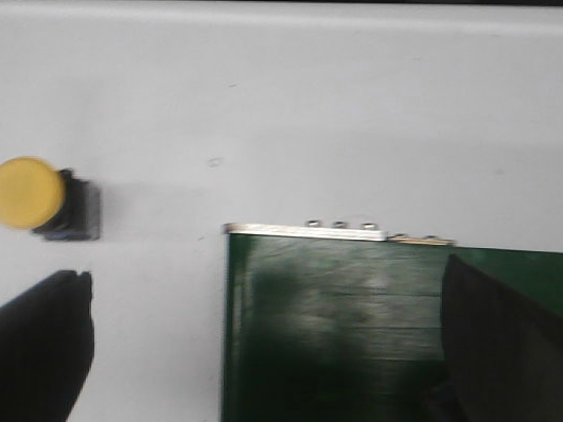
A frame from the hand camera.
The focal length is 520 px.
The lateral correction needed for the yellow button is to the left.
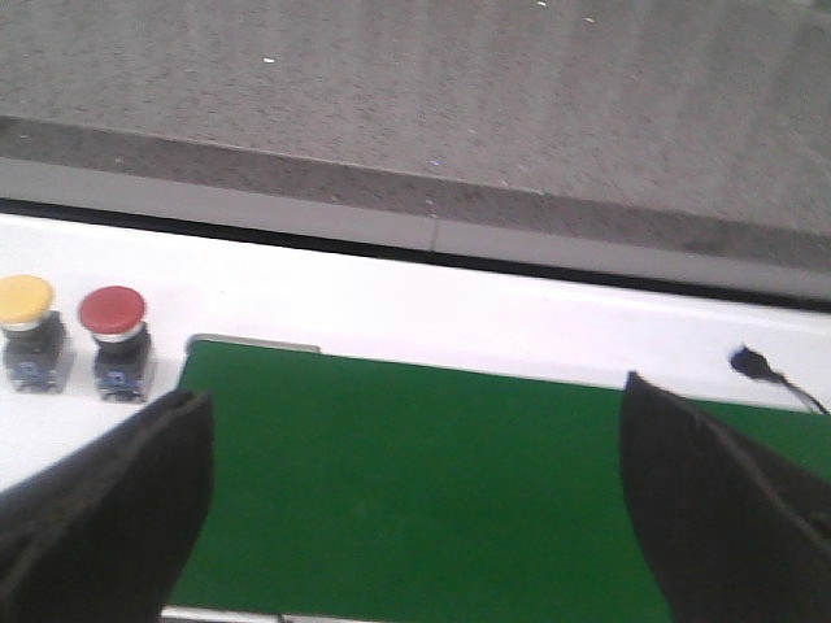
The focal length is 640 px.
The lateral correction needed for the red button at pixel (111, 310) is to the left.
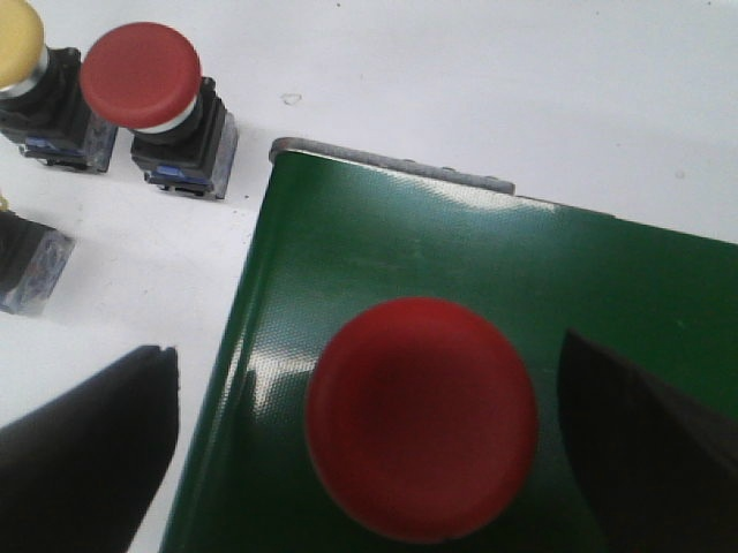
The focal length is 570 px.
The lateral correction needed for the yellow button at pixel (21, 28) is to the left.
